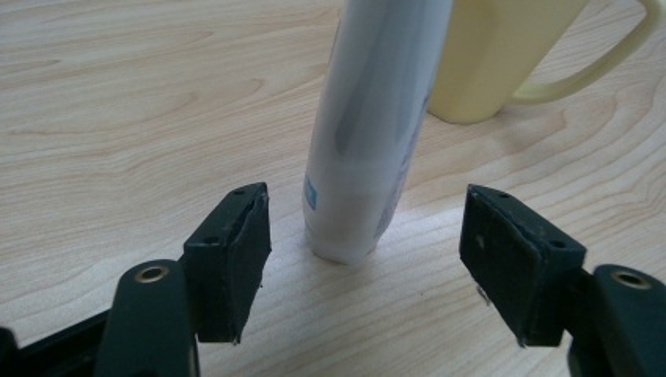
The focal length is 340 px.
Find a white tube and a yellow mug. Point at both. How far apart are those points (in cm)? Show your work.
White tube: pixel (391, 30), depth ≈ 7.9 cm
Yellow mug: pixel (504, 32), depth ≈ 15.6 cm
Difference across the image ≈ 7.4 cm
Depth difference = 15.6 - 7.9 = 7.7 cm
Total distance = √(difference across the image² + depth difference²) = √(7.4² + 7.7²) = 10.7 cm
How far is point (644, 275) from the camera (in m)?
0.064
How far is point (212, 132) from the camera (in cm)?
19.7
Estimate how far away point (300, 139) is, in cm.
20.0
